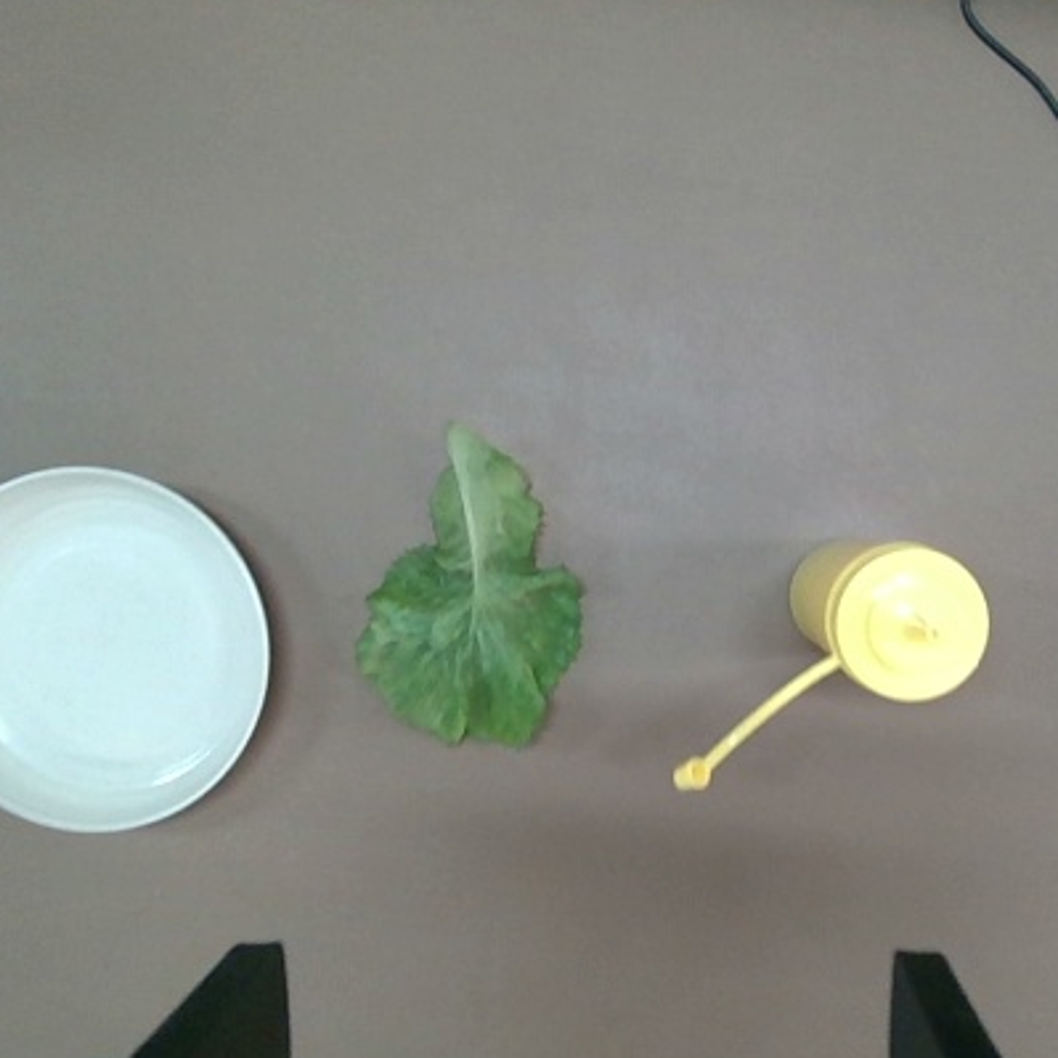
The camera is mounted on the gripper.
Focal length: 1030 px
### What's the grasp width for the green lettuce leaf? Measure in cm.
I'd estimate 11.0 cm.

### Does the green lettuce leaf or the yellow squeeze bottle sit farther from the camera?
My answer is the green lettuce leaf.

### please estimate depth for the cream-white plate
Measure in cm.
Looks like 56.9 cm.

